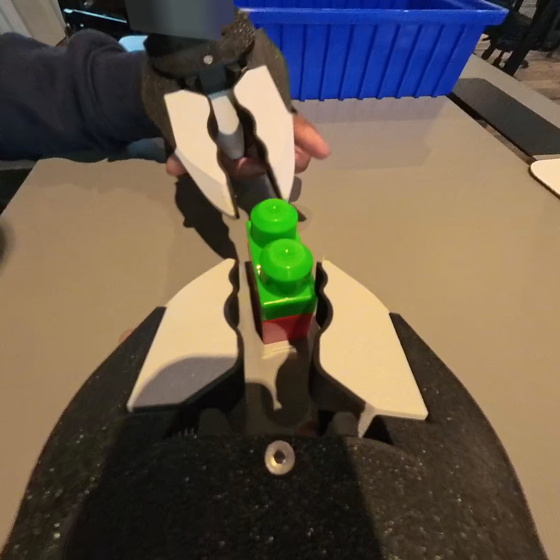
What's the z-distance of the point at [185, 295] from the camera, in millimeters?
98 mm
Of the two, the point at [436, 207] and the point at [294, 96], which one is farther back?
the point at [294, 96]
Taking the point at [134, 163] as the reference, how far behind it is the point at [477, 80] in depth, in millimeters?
179 mm
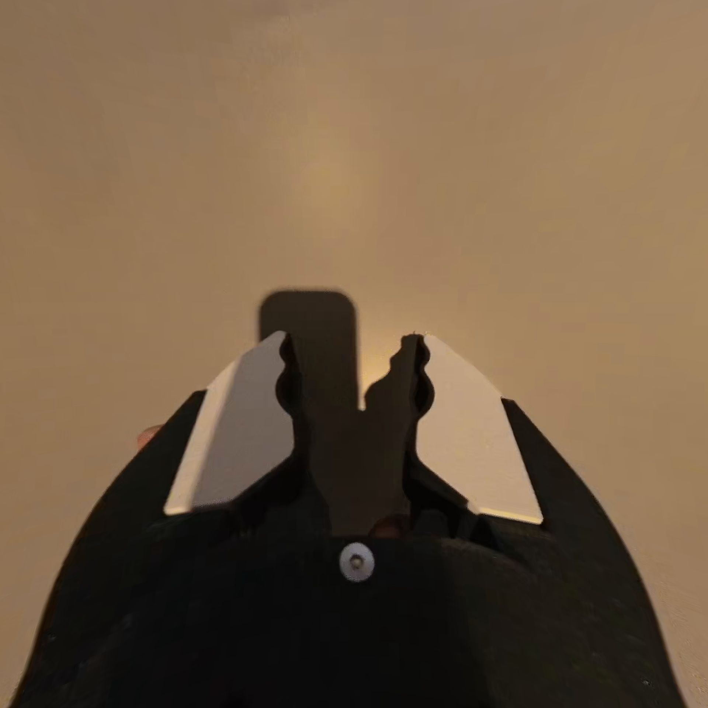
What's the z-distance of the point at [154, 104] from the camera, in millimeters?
156 mm
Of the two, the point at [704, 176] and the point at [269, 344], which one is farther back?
the point at [704, 176]
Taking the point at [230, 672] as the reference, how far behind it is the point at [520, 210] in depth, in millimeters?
116 mm
